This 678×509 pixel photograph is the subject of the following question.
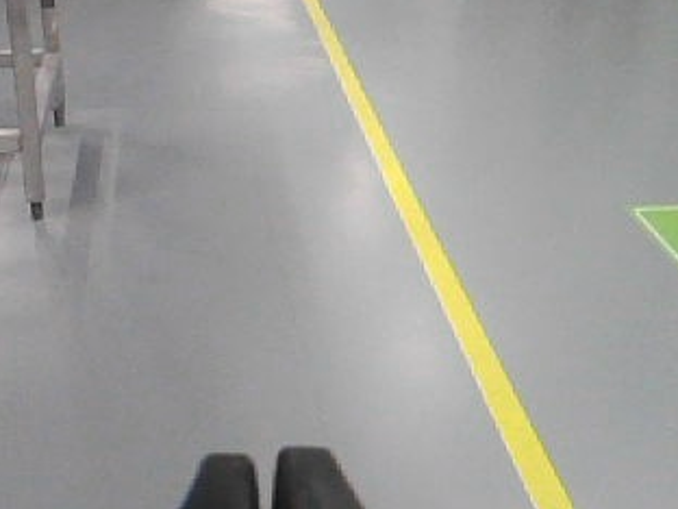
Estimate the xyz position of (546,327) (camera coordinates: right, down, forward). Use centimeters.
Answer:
(37.3, 13.1, 197.4)

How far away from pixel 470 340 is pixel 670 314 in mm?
397

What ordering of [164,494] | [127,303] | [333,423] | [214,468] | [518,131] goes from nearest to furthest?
[214,468], [164,494], [333,423], [127,303], [518,131]

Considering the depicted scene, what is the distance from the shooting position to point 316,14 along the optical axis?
3798 millimetres

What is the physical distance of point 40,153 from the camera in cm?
222.0

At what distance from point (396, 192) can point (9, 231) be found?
2.844 feet

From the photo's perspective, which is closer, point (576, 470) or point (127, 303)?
point (576, 470)

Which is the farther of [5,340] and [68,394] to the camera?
[5,340]

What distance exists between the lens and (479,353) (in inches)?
74.24

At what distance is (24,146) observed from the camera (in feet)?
7.211

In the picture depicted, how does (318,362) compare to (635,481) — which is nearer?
(635,481)

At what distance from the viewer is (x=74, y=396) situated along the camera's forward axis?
5.620ft

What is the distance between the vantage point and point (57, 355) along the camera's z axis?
181.5cm

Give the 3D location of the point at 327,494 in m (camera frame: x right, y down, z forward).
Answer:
(-0.001, 0.023, 0.105)

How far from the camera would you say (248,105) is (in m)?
2.959

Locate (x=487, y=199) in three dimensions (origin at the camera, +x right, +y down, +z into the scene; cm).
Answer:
(33.6, -12.6, 246.4)

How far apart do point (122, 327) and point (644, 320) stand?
0.950 meters

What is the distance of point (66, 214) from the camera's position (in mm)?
2301

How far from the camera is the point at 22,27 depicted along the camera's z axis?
2.094 m

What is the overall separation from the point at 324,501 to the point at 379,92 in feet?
9.953

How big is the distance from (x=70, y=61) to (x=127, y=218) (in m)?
1.131

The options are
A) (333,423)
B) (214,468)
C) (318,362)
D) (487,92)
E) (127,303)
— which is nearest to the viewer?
(214,468)

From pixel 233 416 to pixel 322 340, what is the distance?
27.3cm
